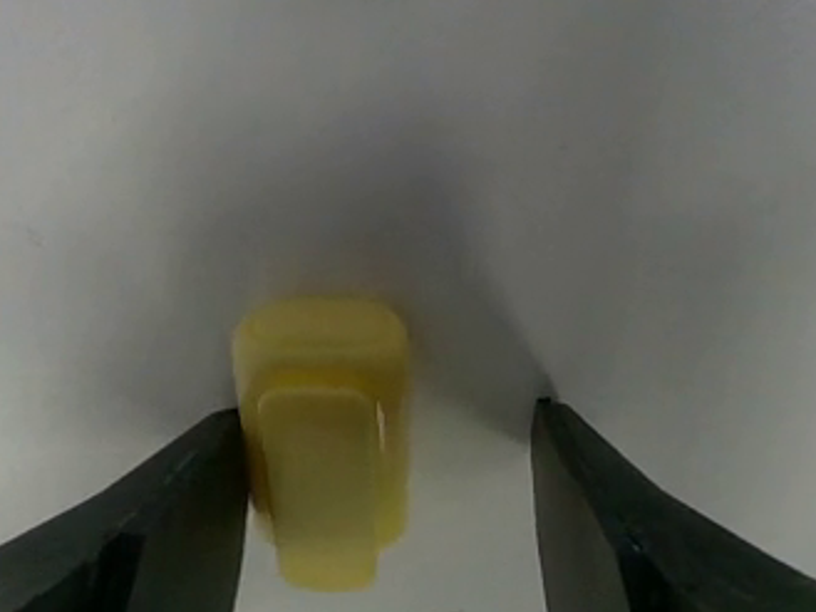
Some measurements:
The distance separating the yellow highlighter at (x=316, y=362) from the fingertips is 22 mm.
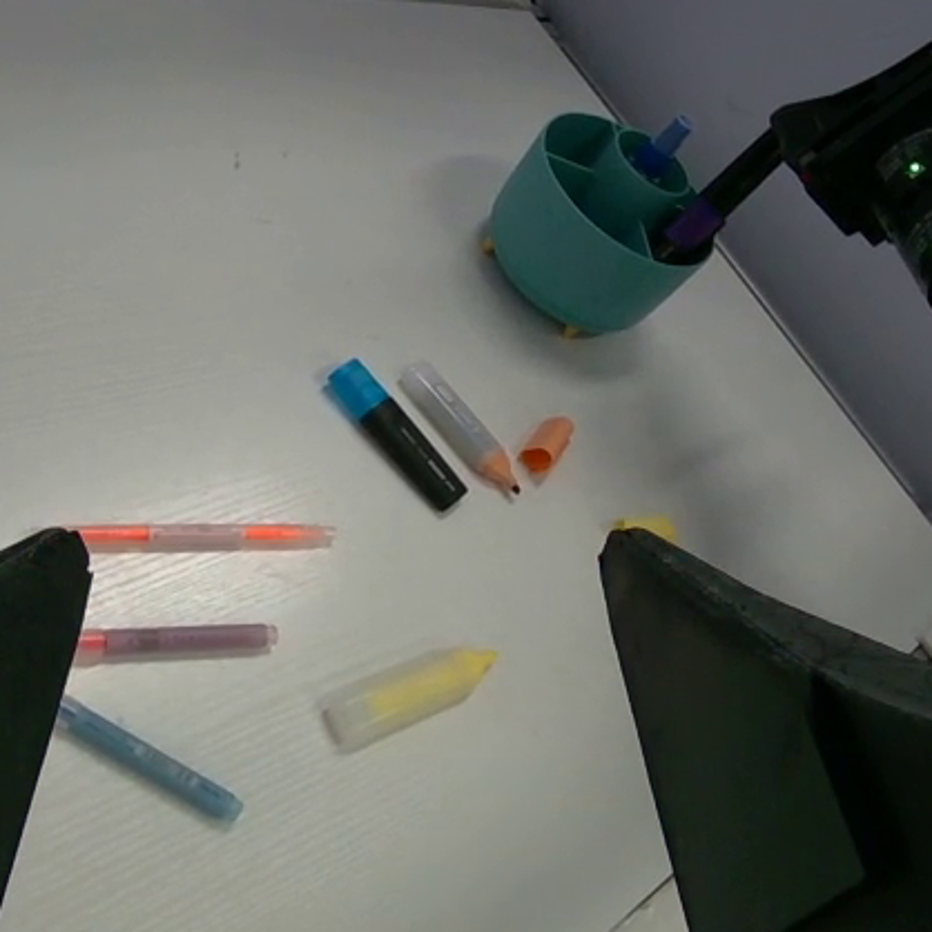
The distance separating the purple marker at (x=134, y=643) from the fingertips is 268 mm.
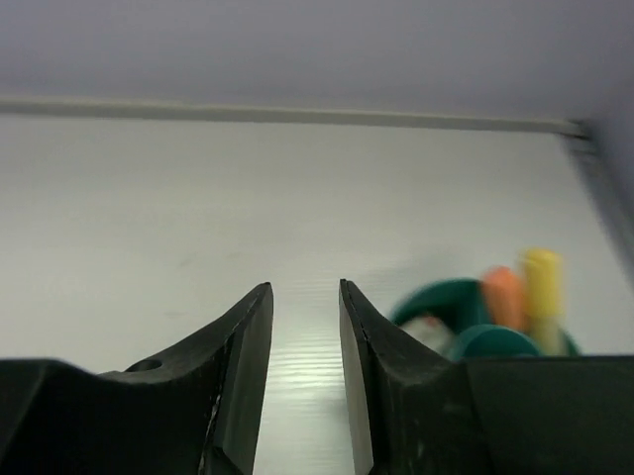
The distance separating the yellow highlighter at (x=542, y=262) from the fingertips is 175 mm.
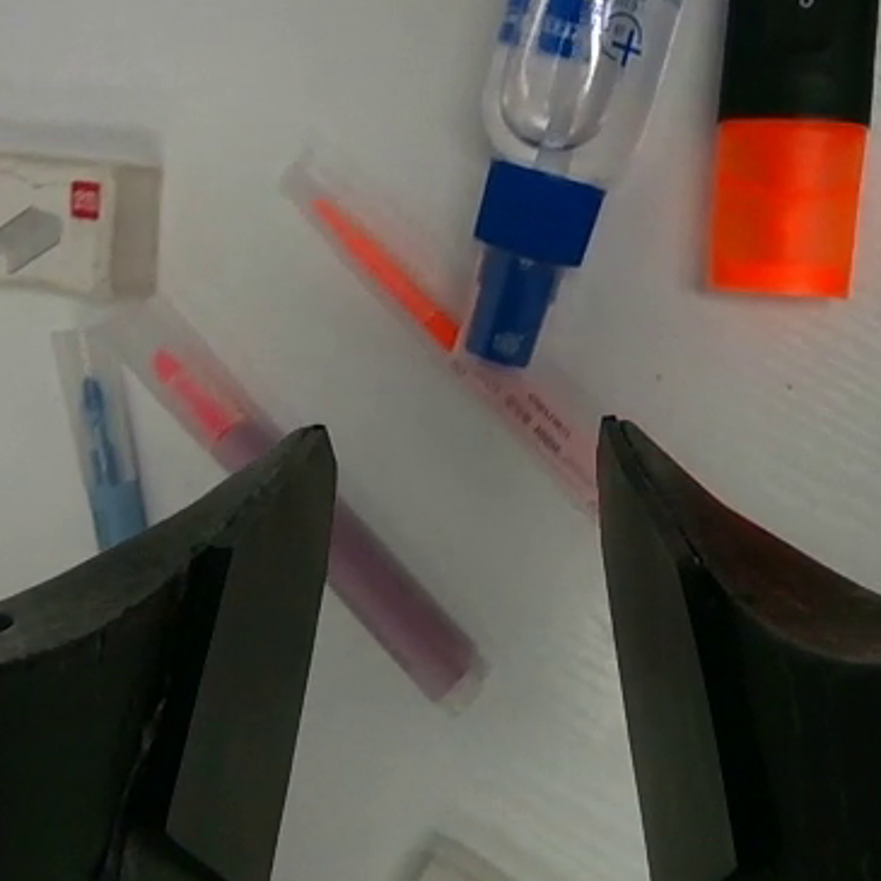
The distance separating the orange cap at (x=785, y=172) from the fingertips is 77 mm.
